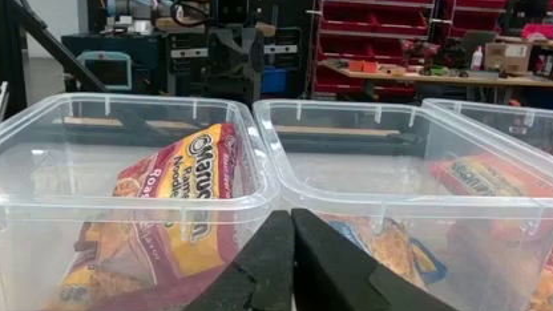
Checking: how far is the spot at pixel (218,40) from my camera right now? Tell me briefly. Roughly 527 mm from the viewpoint.
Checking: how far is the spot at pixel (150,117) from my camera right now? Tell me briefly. Roughly 414 mm from the viewpoint.
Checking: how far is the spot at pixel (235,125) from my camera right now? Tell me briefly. Roughly 372 mm from the viewpoint.
